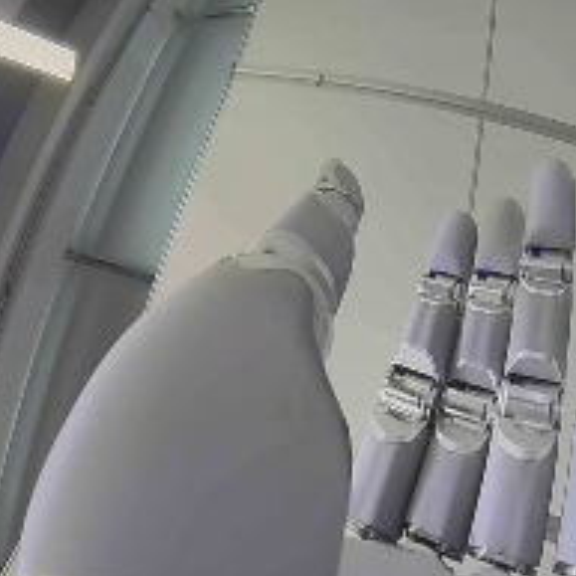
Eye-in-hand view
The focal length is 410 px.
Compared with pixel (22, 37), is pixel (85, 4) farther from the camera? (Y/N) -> Y.
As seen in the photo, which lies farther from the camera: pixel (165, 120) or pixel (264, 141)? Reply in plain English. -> Probably pixel (165, 120).
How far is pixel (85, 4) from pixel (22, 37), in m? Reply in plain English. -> That's roughly 0.83 m.
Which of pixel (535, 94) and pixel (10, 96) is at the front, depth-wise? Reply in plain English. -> That's pixel (535, 94).
